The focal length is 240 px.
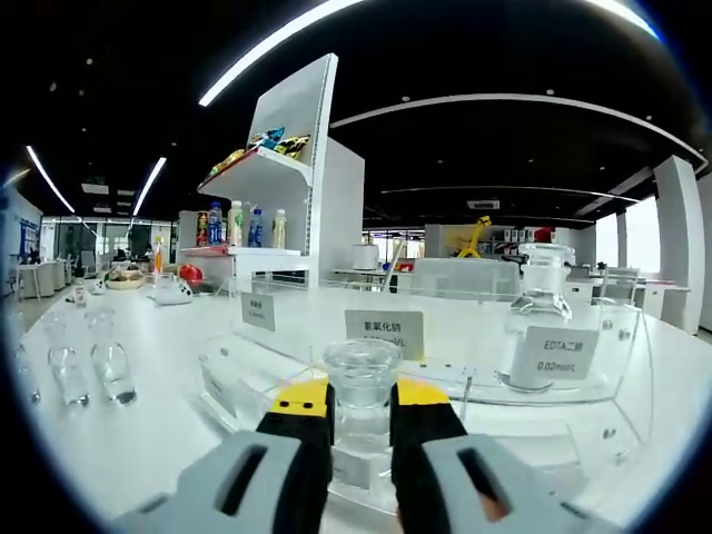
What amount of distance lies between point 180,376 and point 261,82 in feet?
9.606

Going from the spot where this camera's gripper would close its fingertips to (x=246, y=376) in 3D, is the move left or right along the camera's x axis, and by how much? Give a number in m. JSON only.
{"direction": "left", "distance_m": 0.100}

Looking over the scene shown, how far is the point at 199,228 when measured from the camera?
1.014 meters

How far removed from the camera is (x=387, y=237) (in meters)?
5.669

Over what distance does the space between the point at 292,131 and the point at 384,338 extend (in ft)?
4.041

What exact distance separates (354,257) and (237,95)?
254.1 centimetres

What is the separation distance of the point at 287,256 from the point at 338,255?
7.439 feet

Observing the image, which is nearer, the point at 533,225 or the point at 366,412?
the point at 366,412

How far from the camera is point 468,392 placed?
102 millimetres

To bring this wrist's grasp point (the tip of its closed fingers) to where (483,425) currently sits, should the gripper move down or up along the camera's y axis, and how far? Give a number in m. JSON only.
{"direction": "down", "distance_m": 0.021}

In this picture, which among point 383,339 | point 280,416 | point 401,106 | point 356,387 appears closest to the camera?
point 280,416

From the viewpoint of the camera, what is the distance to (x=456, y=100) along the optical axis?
6.541 ft

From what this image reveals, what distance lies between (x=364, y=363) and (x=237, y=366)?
120 mm

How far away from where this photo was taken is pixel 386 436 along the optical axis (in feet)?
0.315

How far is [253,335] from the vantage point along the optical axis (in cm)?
18.5

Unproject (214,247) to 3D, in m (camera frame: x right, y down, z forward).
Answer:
(-0.541, -0.072, 0.711)

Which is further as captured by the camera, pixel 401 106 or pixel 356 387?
pixel 401 106

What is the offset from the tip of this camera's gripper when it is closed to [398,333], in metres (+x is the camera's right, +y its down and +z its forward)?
(0.008, -0.018, 0.001)

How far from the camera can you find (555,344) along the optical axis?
0.289 ft

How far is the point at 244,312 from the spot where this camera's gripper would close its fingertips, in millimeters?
143

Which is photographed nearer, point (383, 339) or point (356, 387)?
point (356, 387)

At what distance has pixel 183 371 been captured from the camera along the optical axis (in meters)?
0.202

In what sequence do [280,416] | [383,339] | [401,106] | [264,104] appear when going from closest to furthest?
[280,416], [383,339], [264,104], [401,106]

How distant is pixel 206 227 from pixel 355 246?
1.806 metres

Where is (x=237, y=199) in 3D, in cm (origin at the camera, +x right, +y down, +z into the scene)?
(-76.0, -40.3, 120.5)

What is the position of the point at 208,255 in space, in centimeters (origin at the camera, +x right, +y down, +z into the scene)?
(-61.7, -4.8, 77.4)

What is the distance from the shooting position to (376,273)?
2.566 metres
